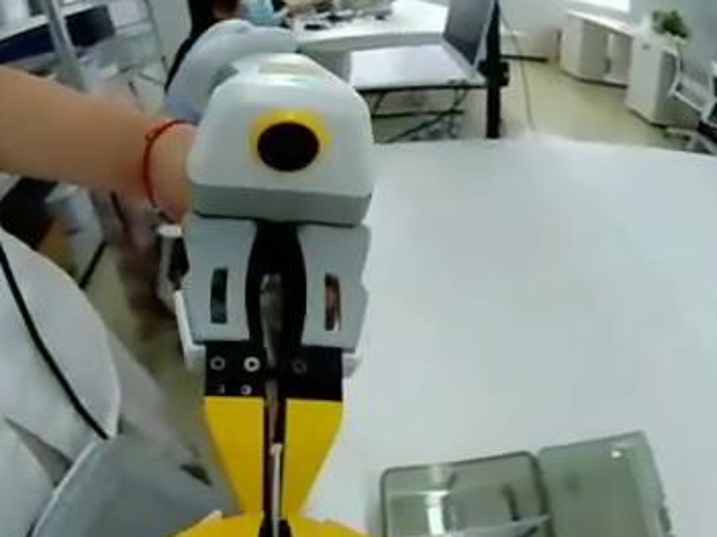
Input: How far would I have to move to get from the spot at (472,78) to the spot at (575,395) in a straight line? Measure in cm.
Output: 62.4cm
Input: If you measured from the camera, would the spot at (472,78) or the spot at (528,370) be closer?
Output: the spot at (528,370)
Input: For this image, determine the depth of the spot at (593,250). Measure in cm.
Output: 52.2cm
Input: From the camera, how far is the spot at (301,105)? Measure in cm.
Output: 14.0cm
Input: ok so the spot at (575,395) and the spot at (76,386), which one is further away from the camera in this shot
Output: the spot at (575,395)
Input: What's the z-distance of the spot at (607,533) from the camera? Measure in cm.
Output: 23.5cm
